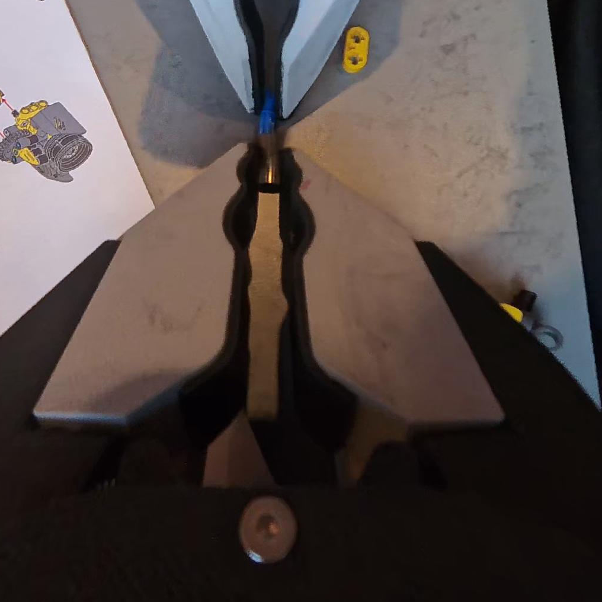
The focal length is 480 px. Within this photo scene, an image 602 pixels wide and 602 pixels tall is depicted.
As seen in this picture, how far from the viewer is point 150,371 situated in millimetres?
73

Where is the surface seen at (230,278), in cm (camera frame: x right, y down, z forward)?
(-1.3, -0.5, 8.8)

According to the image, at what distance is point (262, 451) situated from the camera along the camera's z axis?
0.15 m

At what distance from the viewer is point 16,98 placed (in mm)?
137

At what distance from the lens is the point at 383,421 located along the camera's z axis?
7.1cm

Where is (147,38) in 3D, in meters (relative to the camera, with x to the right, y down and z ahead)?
(-0.052, -0.089, 0.142)

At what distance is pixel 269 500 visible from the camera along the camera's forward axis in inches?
2.30

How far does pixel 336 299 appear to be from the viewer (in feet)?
0.28

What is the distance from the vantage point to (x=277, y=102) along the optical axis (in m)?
0.14

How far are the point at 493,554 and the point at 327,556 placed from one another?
0.66 inches

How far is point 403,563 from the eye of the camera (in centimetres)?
5.5

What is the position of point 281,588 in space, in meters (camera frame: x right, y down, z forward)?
(-0.002, 0.026, 0.053)

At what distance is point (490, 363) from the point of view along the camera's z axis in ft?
0.25
